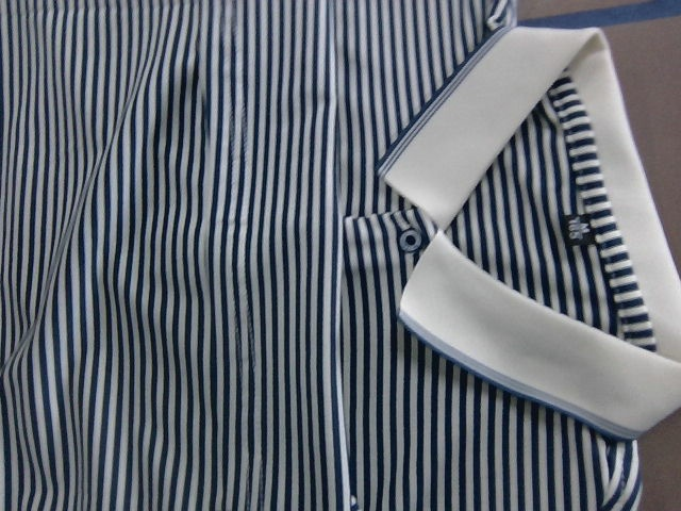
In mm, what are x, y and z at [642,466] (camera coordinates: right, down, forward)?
(125, 89, 204)

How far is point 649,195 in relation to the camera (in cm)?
21.7

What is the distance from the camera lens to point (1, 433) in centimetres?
24.8

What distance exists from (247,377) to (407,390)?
7.5 centimetres

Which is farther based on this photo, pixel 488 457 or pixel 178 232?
pixel 178 232

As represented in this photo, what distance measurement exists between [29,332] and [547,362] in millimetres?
254

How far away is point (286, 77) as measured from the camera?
0.834ft

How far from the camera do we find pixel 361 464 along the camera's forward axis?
222mm

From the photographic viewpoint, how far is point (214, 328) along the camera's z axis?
23.8 centimetres

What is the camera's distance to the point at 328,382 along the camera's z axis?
0.220m

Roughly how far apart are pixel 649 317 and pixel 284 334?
0.518 ft

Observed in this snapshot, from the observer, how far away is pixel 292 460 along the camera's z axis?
0.724ft

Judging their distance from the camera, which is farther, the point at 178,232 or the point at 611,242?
the point at 178,232

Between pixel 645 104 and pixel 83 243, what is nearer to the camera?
pixel 645 104

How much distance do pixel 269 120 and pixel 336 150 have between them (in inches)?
1.56

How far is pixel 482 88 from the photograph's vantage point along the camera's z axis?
232 millimetres

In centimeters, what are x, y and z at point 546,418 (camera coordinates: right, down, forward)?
(8.7, 7.0, 20.9)

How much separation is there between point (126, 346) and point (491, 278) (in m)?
0.181

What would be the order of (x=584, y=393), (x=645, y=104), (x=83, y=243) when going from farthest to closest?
(x=83, y=243) → (x=645, y=104) → (x=584, y=393)

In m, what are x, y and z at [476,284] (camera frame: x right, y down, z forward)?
(0.060, 0.014, 0.218)

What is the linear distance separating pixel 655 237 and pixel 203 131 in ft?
0.730

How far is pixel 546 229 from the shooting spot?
0.220 meters

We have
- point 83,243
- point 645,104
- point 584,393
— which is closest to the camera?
point 584,393
